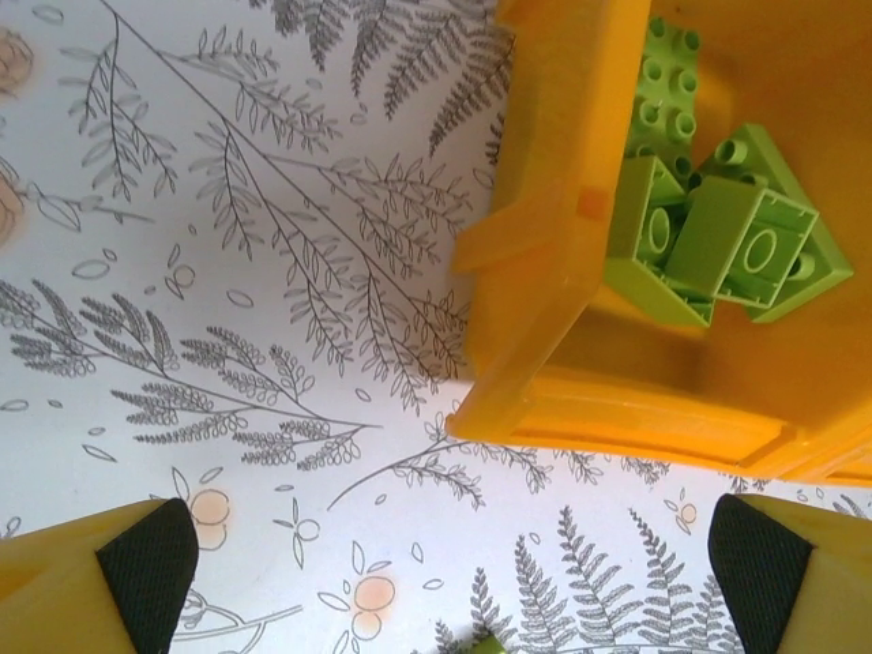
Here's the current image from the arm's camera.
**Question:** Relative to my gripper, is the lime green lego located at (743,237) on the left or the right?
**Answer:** right

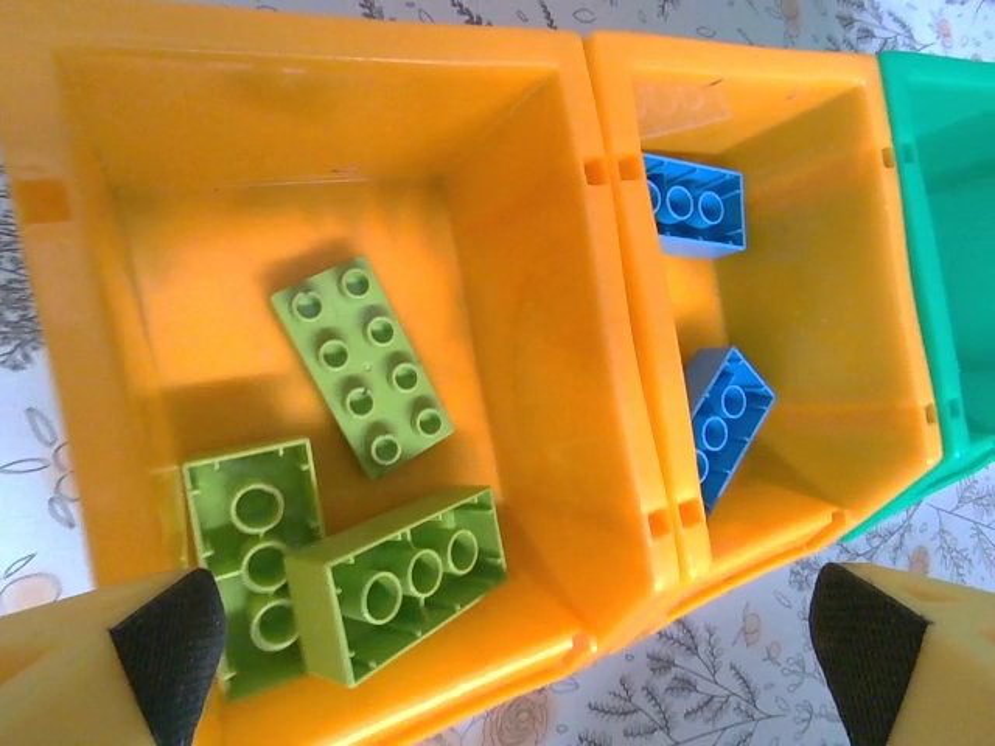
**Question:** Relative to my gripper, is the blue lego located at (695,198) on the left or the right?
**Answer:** right

